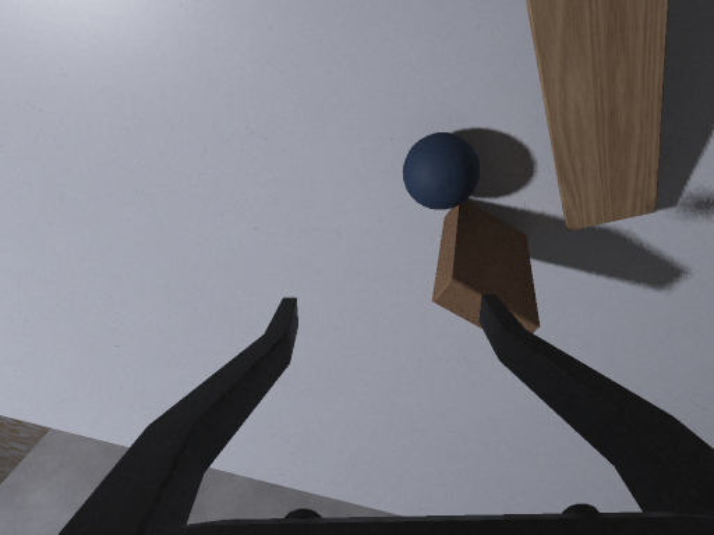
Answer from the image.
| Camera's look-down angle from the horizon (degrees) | 53° |
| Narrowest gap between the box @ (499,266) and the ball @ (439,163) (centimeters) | 0.5 cm |
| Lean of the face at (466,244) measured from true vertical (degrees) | 0° |
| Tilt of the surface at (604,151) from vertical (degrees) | 68° |
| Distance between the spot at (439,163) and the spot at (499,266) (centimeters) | 5.9 cm |
